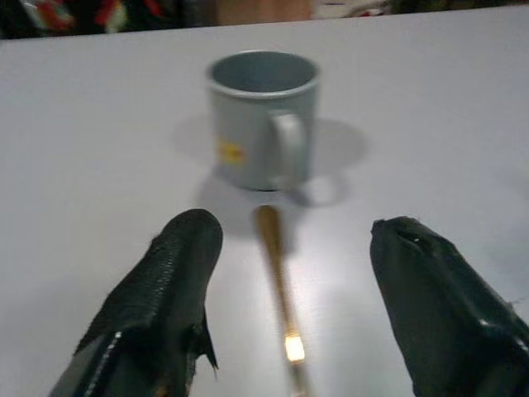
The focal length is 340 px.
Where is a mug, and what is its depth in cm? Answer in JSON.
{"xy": [264, 115], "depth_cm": 20.5}
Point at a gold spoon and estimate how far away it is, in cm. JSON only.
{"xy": [278, 280], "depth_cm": 20.1}
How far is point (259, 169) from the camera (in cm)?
23.2
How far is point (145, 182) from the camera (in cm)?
26.8
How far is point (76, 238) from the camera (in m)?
0.23
